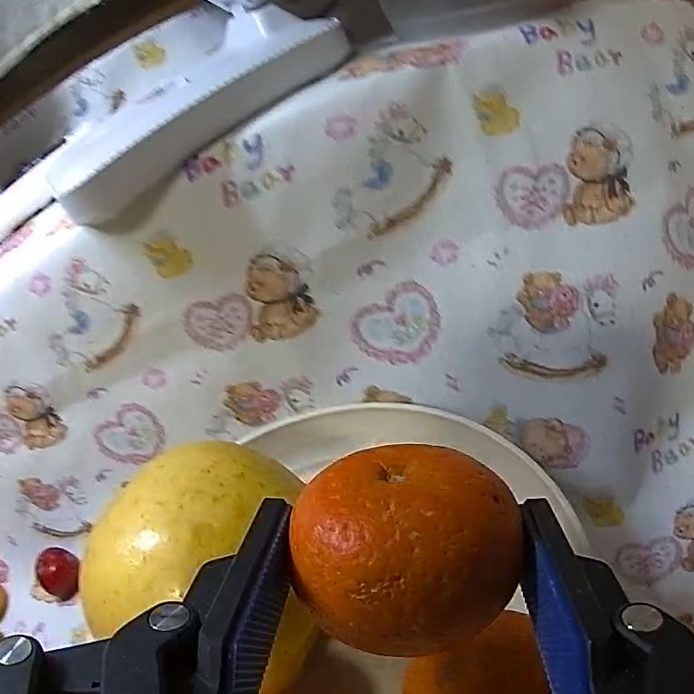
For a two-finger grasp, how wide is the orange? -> 4.4 centimeters
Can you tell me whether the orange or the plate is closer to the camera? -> the orange
